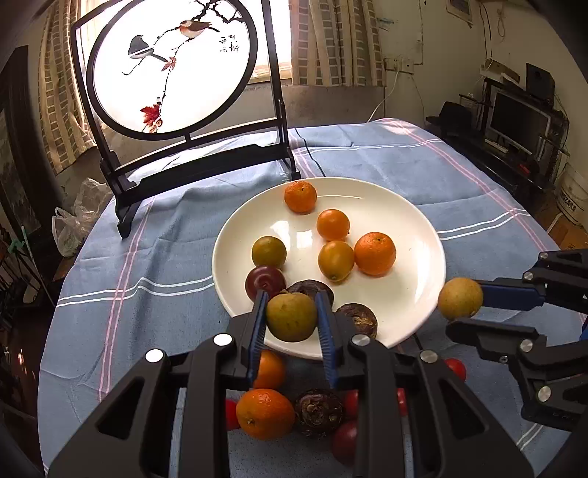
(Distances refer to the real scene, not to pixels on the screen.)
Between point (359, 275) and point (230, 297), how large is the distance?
0.436 ft

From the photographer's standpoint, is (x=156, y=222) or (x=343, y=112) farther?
(x=343, y=112)

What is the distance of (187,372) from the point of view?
0.207 feet

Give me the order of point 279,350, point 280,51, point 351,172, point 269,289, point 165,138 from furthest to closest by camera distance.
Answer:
1. point 280,51
2. point 351,172
3. point 165,138
4. point 269,289
5. point 279,350

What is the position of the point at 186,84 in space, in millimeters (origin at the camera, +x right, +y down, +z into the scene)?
(-171, -257, 274)

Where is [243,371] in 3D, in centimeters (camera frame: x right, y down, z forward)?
(-1.6, 4.4, 6.6)

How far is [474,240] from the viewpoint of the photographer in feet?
0.81

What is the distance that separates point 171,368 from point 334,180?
0.31m

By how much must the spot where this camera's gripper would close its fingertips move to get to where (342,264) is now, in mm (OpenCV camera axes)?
(49, -13, 81)

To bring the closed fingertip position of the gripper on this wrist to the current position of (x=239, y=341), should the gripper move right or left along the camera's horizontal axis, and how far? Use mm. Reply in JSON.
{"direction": "left", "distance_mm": 20}

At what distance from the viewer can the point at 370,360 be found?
6.5 centimetres

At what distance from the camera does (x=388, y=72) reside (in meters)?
0.84

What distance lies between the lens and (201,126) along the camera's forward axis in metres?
0.33

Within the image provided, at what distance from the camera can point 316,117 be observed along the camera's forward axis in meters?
1.00

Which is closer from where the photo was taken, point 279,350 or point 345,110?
point 279,350

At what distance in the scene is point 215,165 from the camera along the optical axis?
0.38 metres

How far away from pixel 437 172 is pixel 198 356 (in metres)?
0.49

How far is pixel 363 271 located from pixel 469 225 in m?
0.22

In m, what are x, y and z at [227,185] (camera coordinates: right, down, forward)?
(-0.120, -0.106, 0.409)

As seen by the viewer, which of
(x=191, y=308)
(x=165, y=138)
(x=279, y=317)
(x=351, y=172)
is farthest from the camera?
(x=351, y=172)

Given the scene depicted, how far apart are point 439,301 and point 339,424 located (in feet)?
0.37

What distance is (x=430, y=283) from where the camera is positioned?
0.628 ft

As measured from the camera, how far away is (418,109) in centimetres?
97.3

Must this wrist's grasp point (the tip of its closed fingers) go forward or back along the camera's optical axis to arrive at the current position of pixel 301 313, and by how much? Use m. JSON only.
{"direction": "back", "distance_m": 0.029}

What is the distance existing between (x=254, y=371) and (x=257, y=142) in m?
0.55

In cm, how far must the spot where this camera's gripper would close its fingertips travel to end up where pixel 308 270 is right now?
11.5

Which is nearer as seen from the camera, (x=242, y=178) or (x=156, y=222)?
(x=156, y=222)
